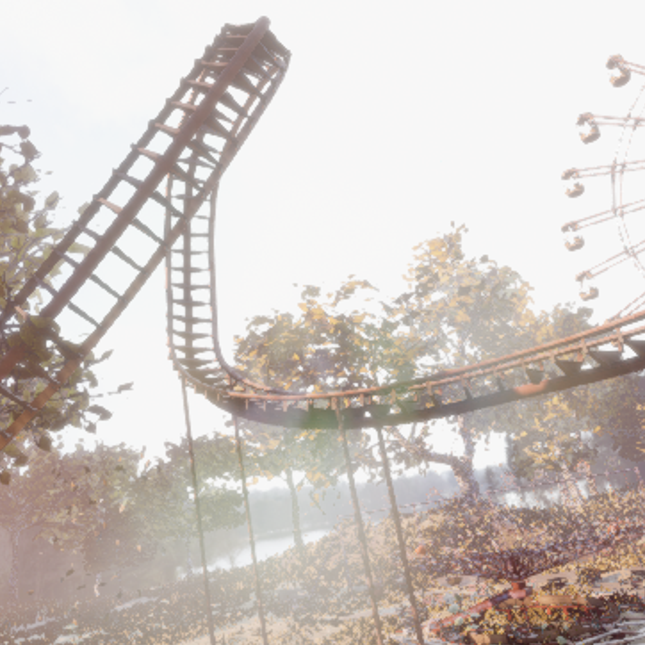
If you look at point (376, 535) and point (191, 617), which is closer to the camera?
point (191, 617)

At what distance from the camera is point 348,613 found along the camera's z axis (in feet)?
116

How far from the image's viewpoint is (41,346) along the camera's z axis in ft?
43.0

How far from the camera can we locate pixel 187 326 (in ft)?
87.5

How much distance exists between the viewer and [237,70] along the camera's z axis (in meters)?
16.3

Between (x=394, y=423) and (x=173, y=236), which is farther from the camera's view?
(x=394, y=423)

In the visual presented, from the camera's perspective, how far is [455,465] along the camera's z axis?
59315mm

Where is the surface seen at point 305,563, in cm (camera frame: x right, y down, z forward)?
(-184, 2464, 5583)

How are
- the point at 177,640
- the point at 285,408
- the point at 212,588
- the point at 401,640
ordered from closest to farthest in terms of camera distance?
the point at 285,408 → the point at 401,640 → the point at 177,640 → the point at 212,588

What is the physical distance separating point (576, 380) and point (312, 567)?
141ft

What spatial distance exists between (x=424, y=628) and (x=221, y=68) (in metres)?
23.1

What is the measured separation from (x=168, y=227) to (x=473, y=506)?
1750 inches

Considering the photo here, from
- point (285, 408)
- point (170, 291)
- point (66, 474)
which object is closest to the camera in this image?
point (285, 408)

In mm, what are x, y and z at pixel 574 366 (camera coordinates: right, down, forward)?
(6520, 1220, 15328)

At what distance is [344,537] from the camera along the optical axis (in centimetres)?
5733

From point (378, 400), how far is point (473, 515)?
14309 mm

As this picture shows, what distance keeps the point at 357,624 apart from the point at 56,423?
21106mm

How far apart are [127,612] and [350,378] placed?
27.1 meters

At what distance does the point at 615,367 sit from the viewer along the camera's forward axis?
47.0 ft

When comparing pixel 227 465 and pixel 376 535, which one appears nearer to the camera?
pixel 376 535

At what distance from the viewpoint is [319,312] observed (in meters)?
48.2

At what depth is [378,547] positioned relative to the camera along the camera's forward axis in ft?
176

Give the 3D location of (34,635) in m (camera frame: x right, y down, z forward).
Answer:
(-22.28, 24.20, 40.62)
